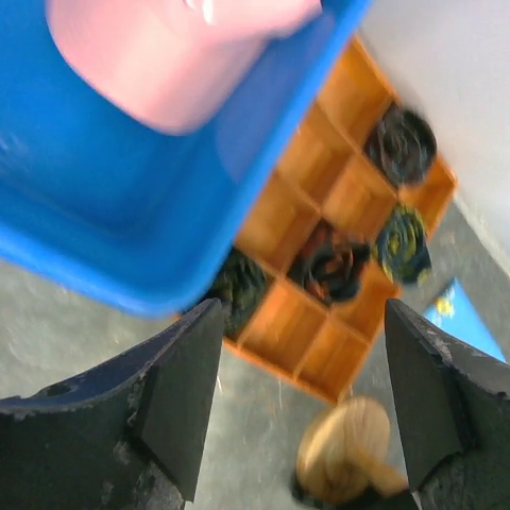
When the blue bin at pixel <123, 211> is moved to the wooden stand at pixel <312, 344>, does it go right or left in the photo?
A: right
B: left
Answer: A
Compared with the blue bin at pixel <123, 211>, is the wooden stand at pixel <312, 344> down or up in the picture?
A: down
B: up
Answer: A
